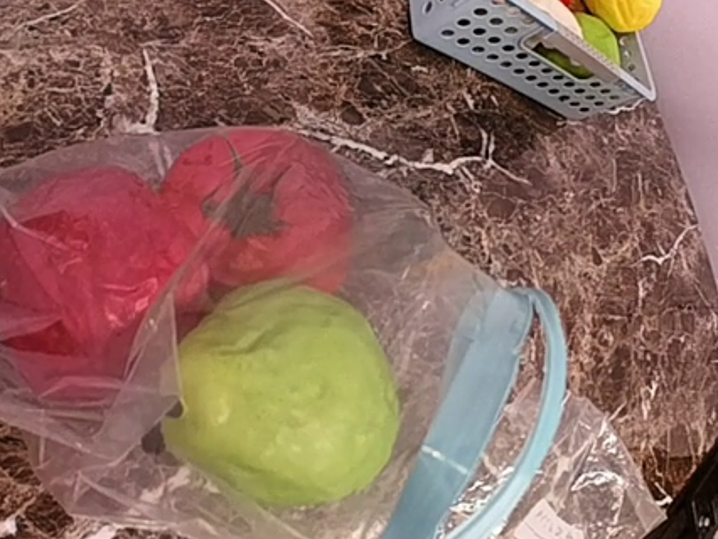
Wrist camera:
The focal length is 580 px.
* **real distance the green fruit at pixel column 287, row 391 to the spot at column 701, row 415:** 21.5 inches
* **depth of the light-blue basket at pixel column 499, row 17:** 13.6 inches
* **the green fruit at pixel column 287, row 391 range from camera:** 5.9 inches
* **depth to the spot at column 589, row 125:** 19.9 inches
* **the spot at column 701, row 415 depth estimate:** 20.6 inches
